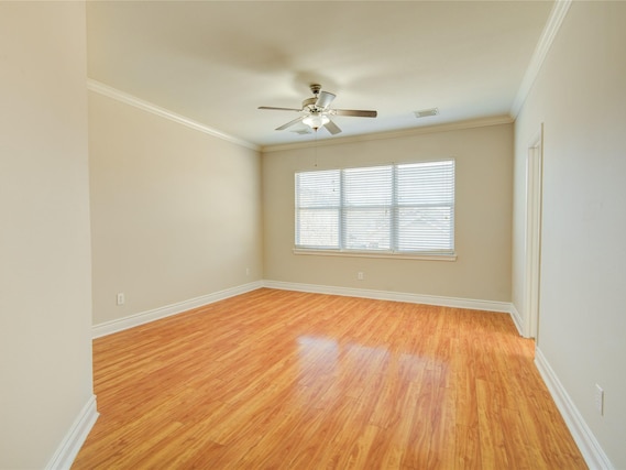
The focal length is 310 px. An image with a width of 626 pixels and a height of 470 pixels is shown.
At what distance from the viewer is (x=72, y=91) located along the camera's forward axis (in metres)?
1.74

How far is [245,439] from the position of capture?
1796mm

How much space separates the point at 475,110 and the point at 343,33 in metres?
2.52

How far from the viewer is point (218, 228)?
5.06 m

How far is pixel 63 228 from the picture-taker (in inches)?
63.8

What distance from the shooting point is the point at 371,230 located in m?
5.32

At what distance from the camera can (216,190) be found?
4999 millimetres

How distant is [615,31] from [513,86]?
2.15 meters

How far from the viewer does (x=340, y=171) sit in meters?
5.53

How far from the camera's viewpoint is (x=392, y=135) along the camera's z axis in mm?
5053

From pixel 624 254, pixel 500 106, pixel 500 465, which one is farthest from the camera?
pixel 500 106

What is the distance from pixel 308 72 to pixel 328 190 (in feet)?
9.05

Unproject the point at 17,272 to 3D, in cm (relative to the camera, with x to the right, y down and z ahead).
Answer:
(-120, 15, 125)

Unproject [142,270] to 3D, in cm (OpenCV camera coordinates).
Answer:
(-210, 43, 383)

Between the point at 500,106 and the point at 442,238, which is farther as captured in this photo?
the point at 442,238

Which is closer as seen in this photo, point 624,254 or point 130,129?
point 624,254

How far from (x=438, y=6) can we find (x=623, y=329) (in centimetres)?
215

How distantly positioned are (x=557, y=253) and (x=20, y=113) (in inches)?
125

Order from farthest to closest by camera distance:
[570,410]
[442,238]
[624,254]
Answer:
[442,238] → [570,410] → [624,254]

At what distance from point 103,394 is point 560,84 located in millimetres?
3934

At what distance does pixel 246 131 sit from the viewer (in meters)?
4.99

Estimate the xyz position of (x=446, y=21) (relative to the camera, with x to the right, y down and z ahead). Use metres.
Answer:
(0.97, -1.55, 2.30)

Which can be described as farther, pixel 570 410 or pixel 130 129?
pixel 130 129
